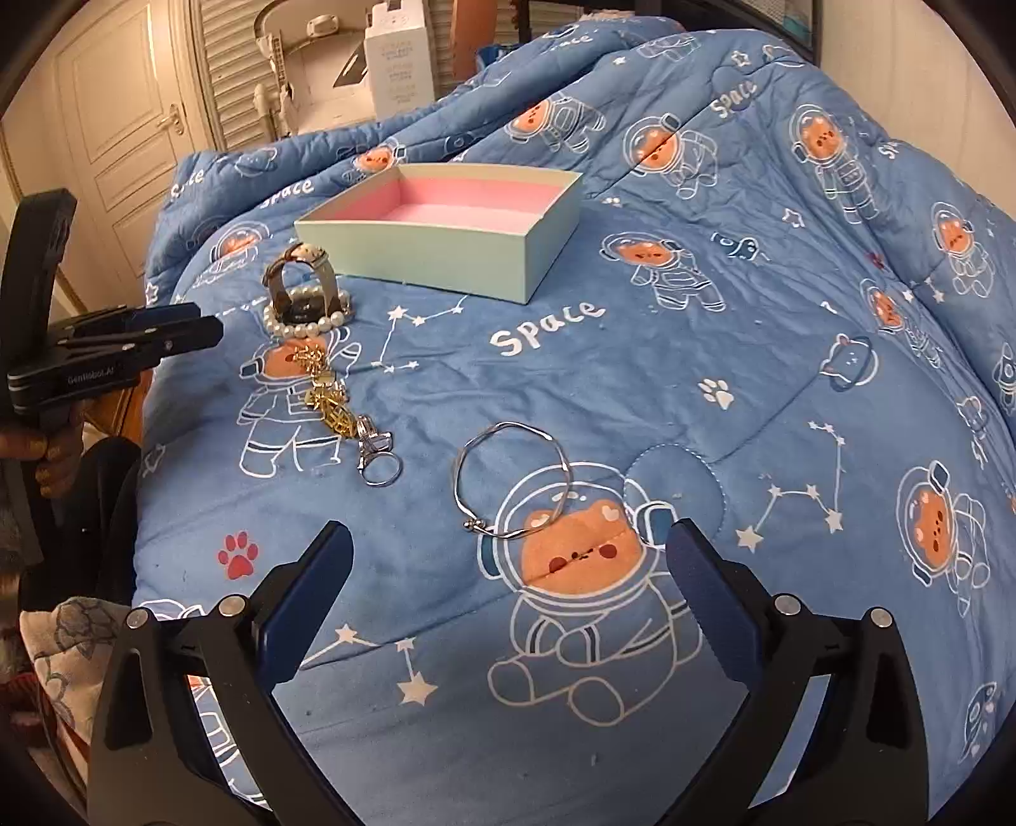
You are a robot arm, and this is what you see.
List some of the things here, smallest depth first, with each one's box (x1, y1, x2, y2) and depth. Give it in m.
- silver bangle bracelet: [452, 421, 573, 540], 0.149 m
- light green box: [295, 163, 582, 304], 0.207 m
- pearl bracelet: [264, 285, 353, 340], 0.228 m

